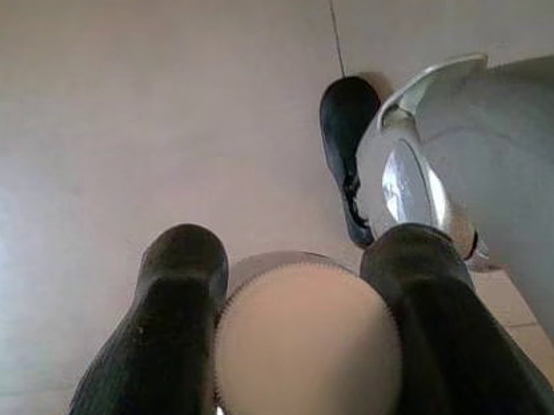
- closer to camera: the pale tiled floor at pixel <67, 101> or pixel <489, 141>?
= pixel <489, 141>
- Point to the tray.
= Not visible
